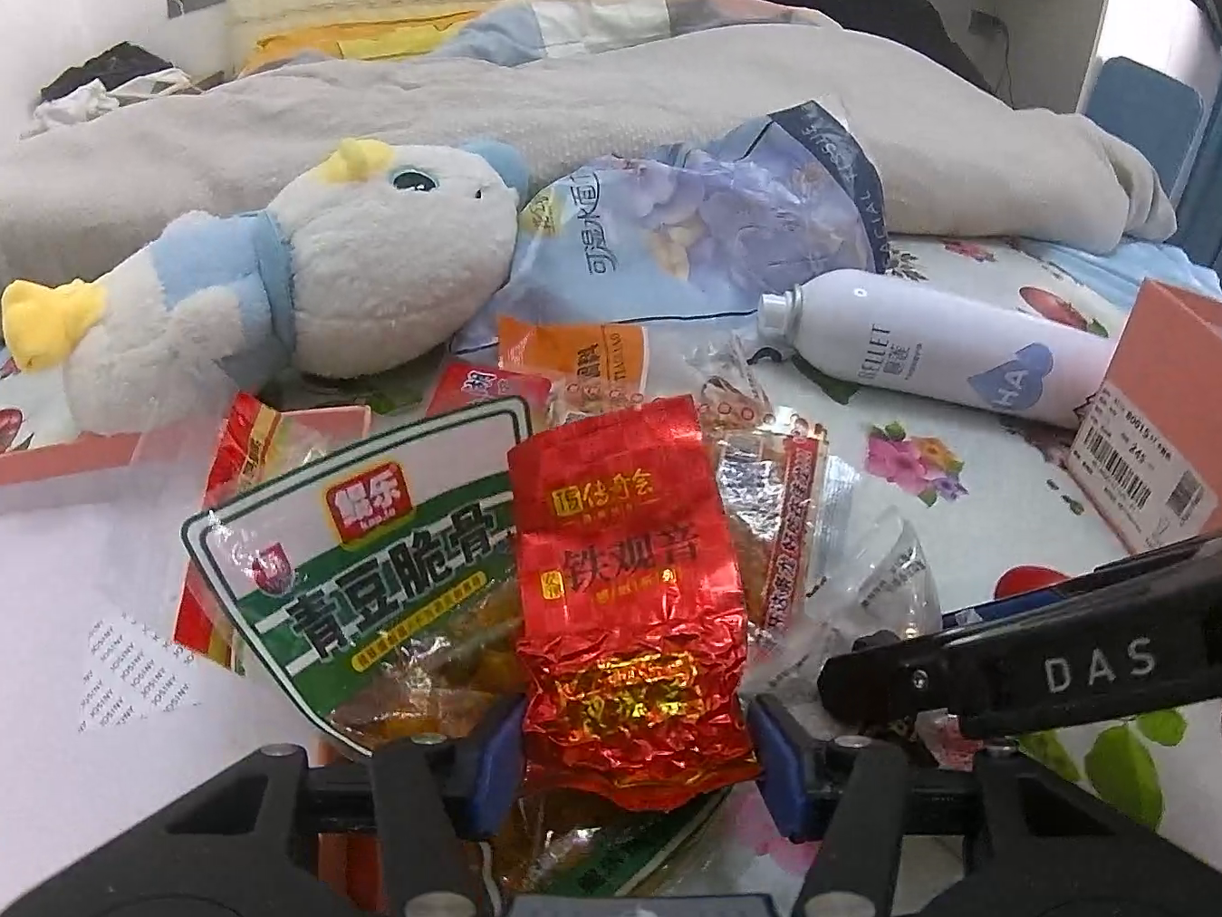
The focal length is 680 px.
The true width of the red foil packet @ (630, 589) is 0.051 m.
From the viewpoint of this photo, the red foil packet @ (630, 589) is 0.153 m away.
